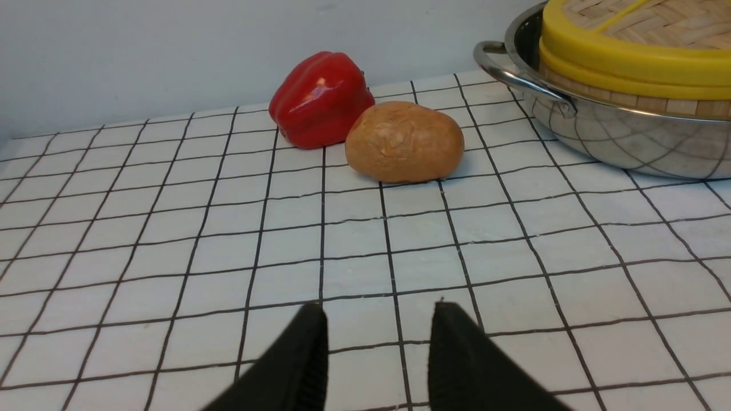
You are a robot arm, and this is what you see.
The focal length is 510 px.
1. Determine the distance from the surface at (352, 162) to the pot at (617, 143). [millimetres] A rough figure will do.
189 mm
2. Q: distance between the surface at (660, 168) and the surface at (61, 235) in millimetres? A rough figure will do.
442 mm
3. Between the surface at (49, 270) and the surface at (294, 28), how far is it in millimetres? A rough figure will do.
308 mm
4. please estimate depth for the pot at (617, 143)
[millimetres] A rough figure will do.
357 mm
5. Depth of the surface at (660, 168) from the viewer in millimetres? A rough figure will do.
360 mm
